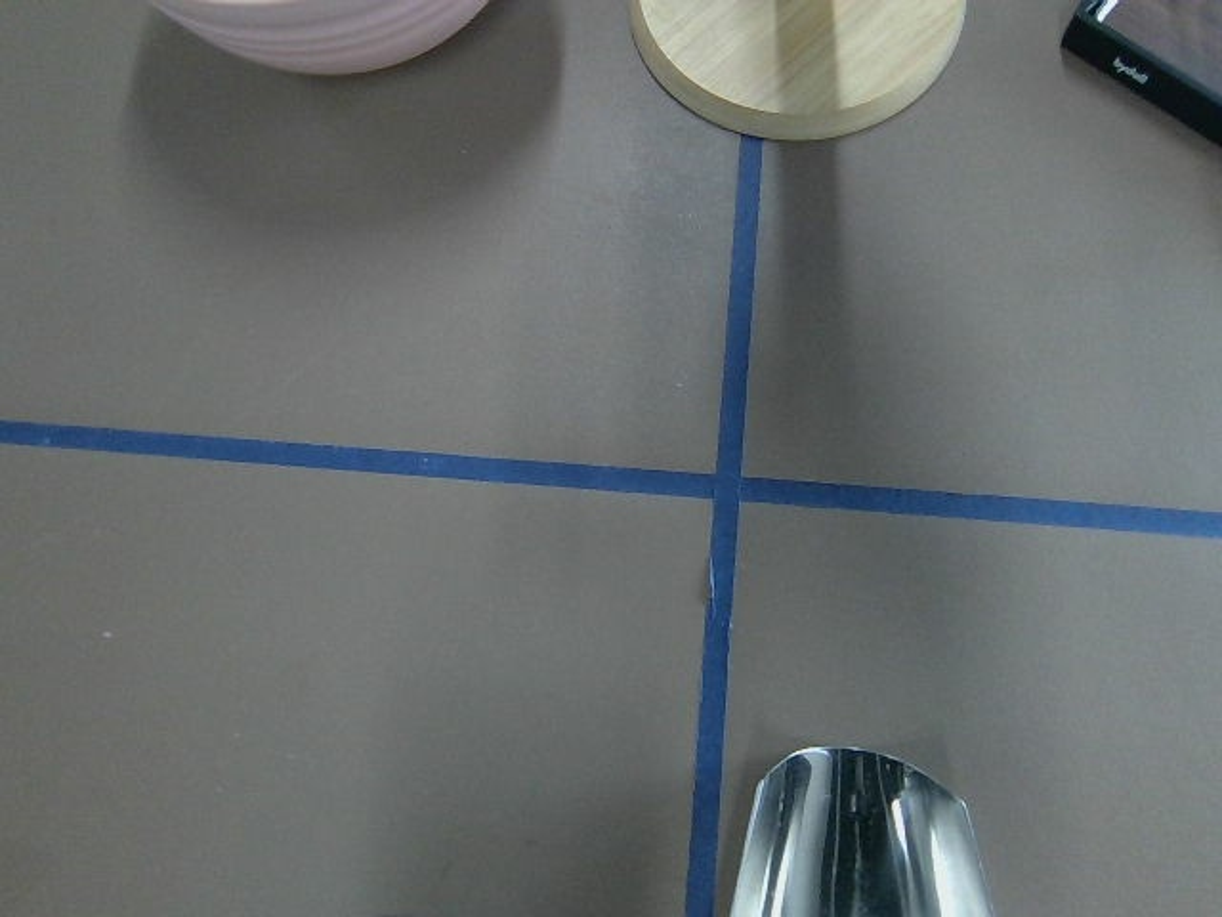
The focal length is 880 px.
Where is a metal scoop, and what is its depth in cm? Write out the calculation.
Position in the image: (854, 835)
Opposite edges: (747, 832), (972, 832)
Size in pixels = 972 − 747 = 225 px
True size ≈ 7.9 cm
Depth = focal length × true size ÷ size in pixels = 880 × 7.9 ÷ 225 = 30.9 cm
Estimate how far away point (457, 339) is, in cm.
37.4
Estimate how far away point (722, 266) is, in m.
0.375
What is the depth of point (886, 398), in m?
0.357
